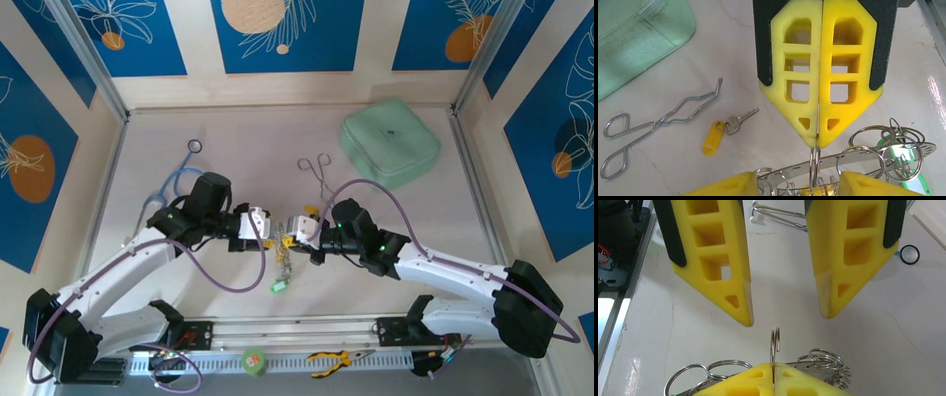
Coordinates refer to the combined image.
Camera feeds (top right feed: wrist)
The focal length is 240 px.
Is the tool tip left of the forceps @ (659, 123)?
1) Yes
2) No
2) No
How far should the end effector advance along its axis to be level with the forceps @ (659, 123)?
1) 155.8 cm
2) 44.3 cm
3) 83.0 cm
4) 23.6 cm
4) 23.6 cm
